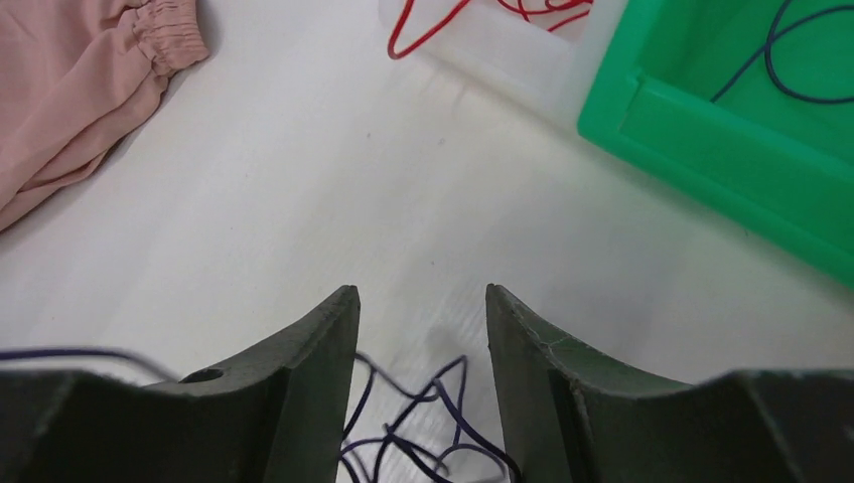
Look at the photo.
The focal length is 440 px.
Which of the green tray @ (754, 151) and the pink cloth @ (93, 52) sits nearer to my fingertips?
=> The green tray.
